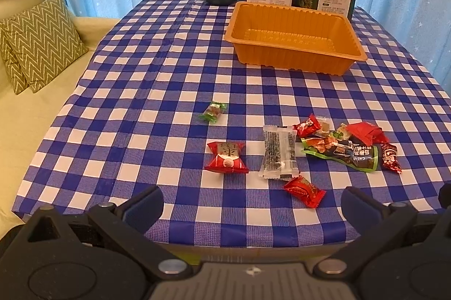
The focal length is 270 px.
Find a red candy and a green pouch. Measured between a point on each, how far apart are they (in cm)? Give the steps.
Red candy: at (304, 191), depth: about 32.2 cm
Green pouch: at (344, 153), depth: about 36.7 cm
Difference across the image: about 7.8 cm
Depth difference = 36.7 - 32.2 = 4.5 cm
Straight-line distance = sqrt(difference across the image^2 + depth difference^2) = sqrt(7.8^2 + 4.5^2) = 9.0 cm
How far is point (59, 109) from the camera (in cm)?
90.2
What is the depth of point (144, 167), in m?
0.34
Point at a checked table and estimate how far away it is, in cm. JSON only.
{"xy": [158, 81], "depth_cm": 48.3}
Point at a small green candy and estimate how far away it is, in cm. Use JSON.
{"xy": [213, 111], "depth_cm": 41.6}
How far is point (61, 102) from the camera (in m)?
0.93
